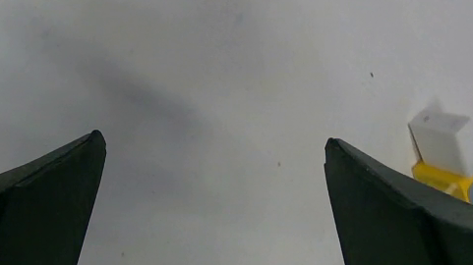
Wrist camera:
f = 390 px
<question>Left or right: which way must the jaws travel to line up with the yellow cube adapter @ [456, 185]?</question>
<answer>right</answer>
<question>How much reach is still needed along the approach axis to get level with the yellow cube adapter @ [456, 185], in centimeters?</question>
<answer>9.8 centimeters</answer>
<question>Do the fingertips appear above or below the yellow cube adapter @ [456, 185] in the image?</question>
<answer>above</answer>
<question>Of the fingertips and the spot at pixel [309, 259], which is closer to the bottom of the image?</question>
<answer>the spot at pixel [309, 259]</answer>
